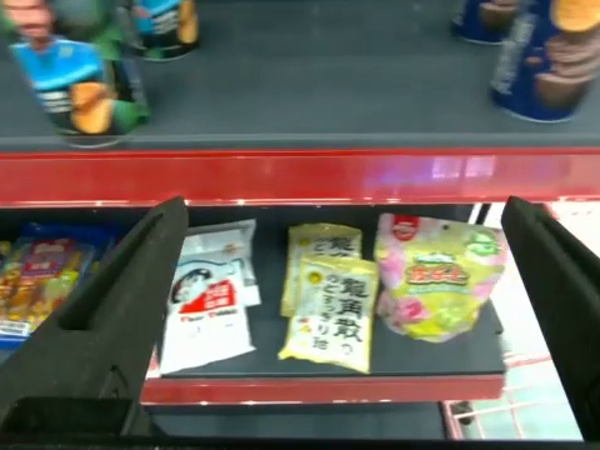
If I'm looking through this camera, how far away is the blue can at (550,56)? Around 0.271 m.
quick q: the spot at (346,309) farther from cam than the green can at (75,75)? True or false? True
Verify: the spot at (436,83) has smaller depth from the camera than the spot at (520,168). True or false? False
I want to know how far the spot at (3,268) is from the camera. Approximately 0.716 m.
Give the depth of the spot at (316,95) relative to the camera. It's about 0.328 m away.
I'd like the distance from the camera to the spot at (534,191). 0.301 m or so.
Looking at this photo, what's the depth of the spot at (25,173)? It's roughly 0.301 m from the lens.
